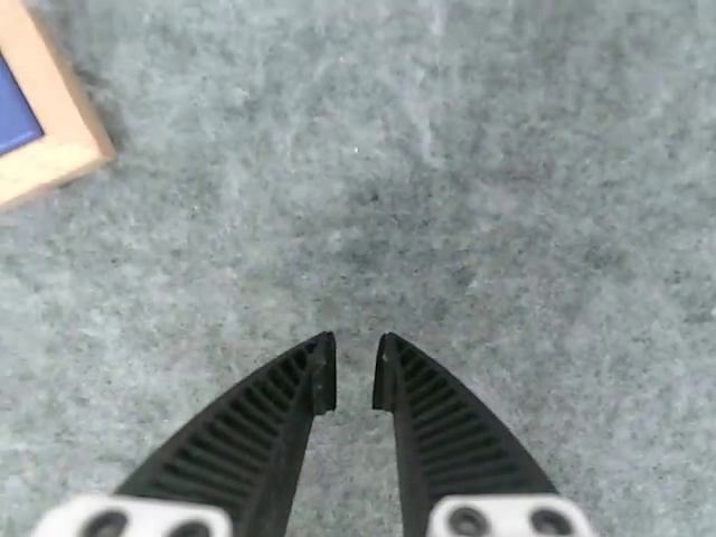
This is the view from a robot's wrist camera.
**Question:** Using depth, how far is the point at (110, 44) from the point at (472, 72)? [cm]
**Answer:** Estimated: 9 centimeters.

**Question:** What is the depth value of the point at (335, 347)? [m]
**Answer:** Estimated at 0.13 meters.

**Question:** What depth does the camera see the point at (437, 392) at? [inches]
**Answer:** 4 inches, roughly.

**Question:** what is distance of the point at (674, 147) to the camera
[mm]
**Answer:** About 137 millimeters from the camera.

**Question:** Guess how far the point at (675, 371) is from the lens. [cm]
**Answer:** Maybe 15 centimeters.

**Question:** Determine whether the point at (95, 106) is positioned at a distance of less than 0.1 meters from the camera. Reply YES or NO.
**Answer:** NO

